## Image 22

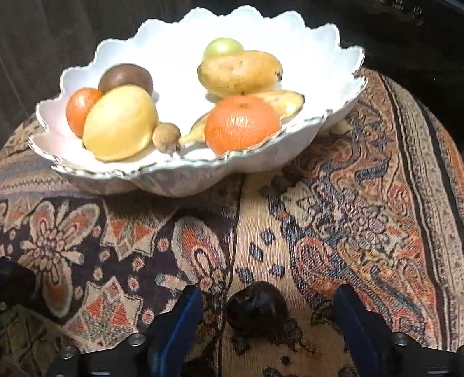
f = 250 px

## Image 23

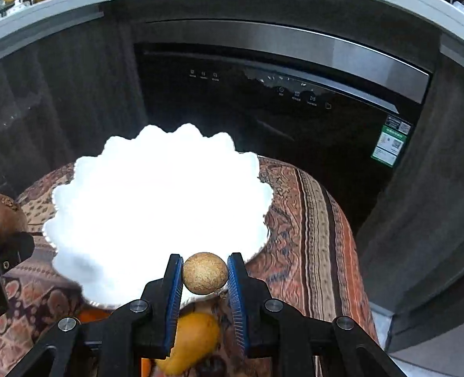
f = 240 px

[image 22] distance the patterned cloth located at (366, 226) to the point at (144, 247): 0.14 metres
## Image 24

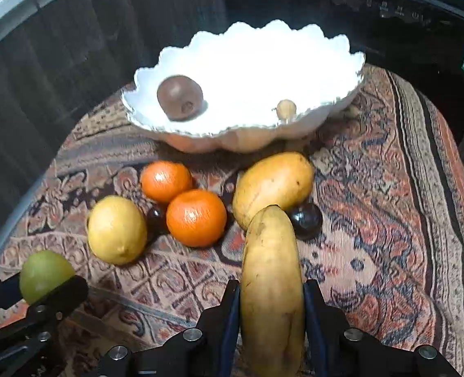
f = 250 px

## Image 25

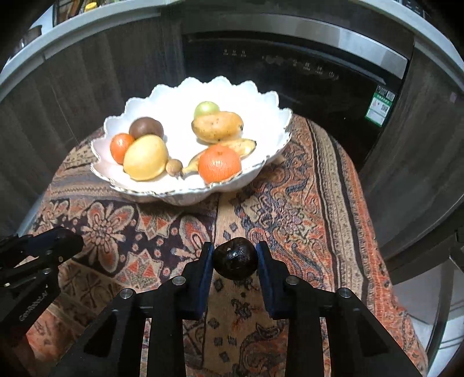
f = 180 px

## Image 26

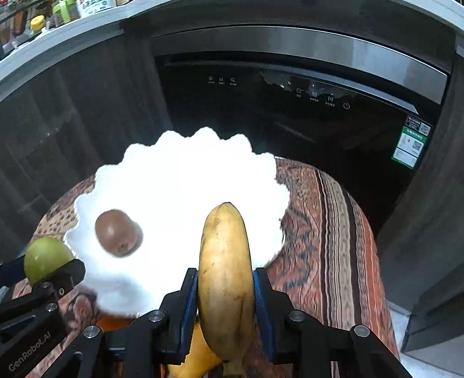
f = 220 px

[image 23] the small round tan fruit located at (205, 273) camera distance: 0.11 metres
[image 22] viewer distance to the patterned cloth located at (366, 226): 0.14 metres
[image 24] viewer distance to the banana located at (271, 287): 0.10 metres
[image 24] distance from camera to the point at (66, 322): 0.18 metres
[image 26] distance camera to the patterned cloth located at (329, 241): 0.26 metres
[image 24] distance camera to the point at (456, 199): 0.17 metres
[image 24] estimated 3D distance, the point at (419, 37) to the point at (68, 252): 0.58 metres
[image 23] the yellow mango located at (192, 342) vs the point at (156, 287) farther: The yellow mango located at (192, 342)
